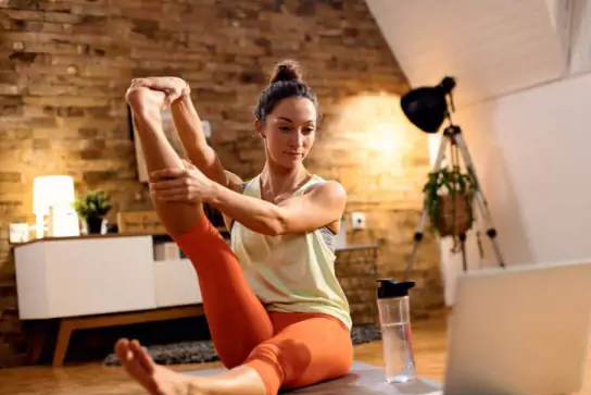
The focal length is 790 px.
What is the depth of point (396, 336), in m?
2.09
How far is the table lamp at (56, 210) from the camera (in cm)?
437.5
